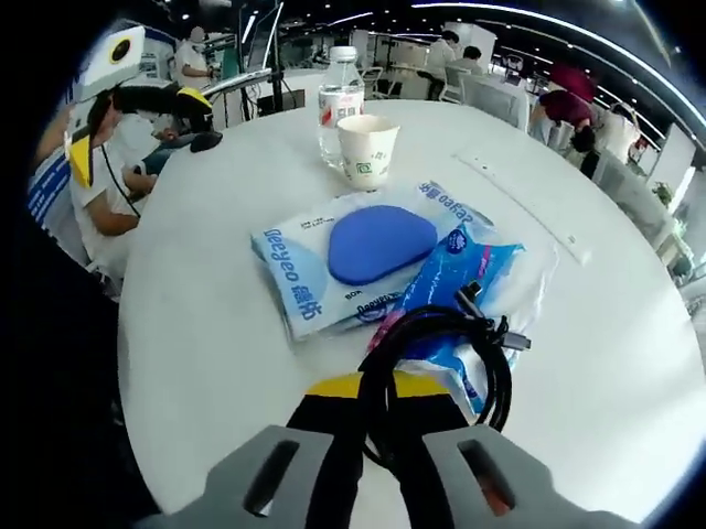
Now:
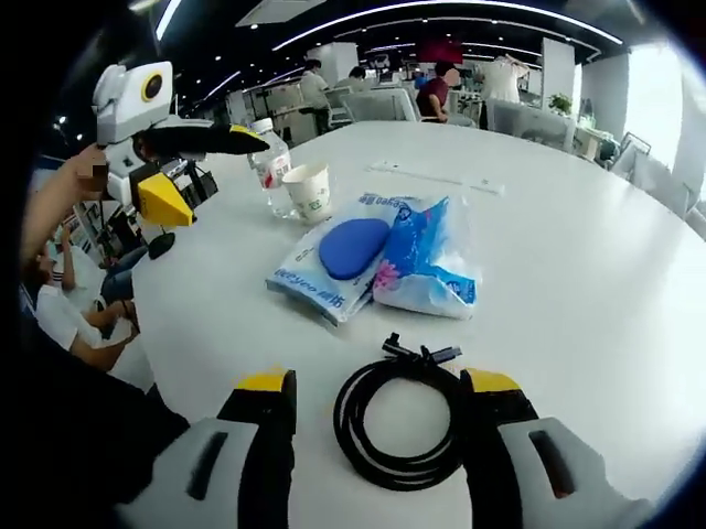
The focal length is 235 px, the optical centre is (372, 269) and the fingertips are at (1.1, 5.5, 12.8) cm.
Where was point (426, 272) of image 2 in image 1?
[443, 362]
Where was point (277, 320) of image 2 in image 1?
[245, 290]
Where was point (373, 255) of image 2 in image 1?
[397, 266]
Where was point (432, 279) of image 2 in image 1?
[449, 373]
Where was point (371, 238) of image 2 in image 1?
[405, 244]
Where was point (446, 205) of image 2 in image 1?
[514, 257]
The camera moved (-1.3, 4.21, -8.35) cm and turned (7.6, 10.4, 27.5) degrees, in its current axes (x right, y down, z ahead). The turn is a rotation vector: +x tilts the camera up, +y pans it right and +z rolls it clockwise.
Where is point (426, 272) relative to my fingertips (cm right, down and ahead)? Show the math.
Same point in image 1: (443, 362)
Lens distortion: small
Corrected for the turn = (443, 362) rotated by (-7.6, -10.4, -27.5) degrees = (444, 358)
Disparity in y = 358 - 272 = 86 px
Pixels from centre = 358 - 269 = 89 px
Depth = (focal length * move down - pixels from centre * move ahead) / disparity = (235 * 4.21 - 89 * (-8.35)) / 86 = (989.35 - (-743.15)) / 86 = 1732.5 / 86 = 20.1 cm
Right of the camera = (x - centre x) * depth / focal length = (426 - 372) * 20.1 / 235 = 4.6 cm
Down from the camera = (y - centre y) * depth / focal length = (272 - 269) * 20.1 / 235 = 0.3 cm
From the fingertips = (right, down, depth) - fingertips = (4.6, 0.3, 20.1) - (1.1, 5.5, 12.8) = (3.5, -5.2, 7.3) cm
Would the fingertips close on that exact spot? no
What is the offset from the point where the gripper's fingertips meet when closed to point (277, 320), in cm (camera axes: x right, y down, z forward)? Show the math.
Same point in image 1: (245, 290)
Lens distortion: noticeable, but triangulation still works here
Corrected for the turn = (245, 290) rotated by (-7.6, -10.4, -27.5) degrees = (216, 403)
Disparity in y = 403 - 320 = 83 px
Pixels from centre = 403 - 269 = 134 px
Depth = (focal length * move down - pixels from centre * move ahead) / disparity = (235 * 4.21 - 134 * (-8.35)) / 83 = (989.35 - (-1118.9)) / 83 = 2108.25 / 83 = 25.4 cm
Right of the camera: about -11.2 cm
Down from the camera: about 6.0 cm
From the fingertips = (right, down, depth) - fingertips = (-11.2, 6.0, 25.4) - (1.1, 5.5, 12.8) = (-12.3, 0.5, 12.6) cm
Would the fingertips close on that exact spot? no
